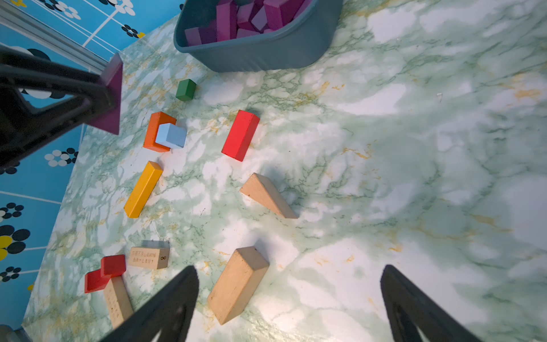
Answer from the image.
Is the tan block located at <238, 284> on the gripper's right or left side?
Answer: left
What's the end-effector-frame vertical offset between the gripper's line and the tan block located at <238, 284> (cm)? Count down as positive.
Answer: 8.3
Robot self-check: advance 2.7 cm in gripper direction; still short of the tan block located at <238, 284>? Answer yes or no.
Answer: yes
